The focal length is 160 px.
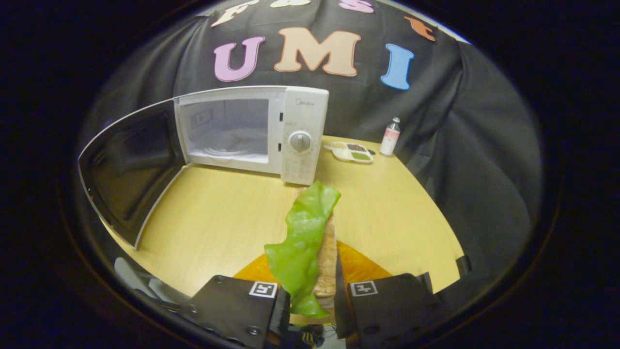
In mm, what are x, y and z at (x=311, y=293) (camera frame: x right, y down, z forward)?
(0, 82, 72)

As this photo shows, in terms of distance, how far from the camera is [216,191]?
1.079ft

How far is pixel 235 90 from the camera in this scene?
0.827 ft

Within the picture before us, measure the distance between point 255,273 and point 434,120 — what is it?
0.997m

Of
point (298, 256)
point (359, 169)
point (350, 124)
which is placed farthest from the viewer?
point (350, 124)

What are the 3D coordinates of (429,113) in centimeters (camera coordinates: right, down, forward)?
(64.3, -39.4, 58.0)

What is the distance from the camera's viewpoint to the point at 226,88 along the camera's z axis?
0.248 meters

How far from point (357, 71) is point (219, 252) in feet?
2.698

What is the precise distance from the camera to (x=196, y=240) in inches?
8.30

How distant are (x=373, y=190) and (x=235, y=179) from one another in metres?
0.382

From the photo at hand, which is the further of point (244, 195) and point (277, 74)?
point (277, 74)

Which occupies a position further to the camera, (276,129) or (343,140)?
(343,140)

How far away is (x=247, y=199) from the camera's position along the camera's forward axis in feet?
1.067

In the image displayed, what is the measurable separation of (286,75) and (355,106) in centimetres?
35.3

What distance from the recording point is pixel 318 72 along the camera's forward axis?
20.48 inches

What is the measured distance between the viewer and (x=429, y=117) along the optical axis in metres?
0.596

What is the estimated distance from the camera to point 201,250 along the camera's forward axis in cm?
19.7

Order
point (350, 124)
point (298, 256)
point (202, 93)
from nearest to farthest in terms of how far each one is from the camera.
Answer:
point (298, 256), point (202, 93), point (350, 124)

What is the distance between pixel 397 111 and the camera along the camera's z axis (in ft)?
2.003

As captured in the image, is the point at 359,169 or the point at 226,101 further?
the point at 359,169

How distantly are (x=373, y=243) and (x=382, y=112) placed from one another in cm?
66.0

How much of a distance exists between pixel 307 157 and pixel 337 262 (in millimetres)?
271

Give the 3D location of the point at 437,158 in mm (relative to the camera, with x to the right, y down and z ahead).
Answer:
(756, -130, 688)
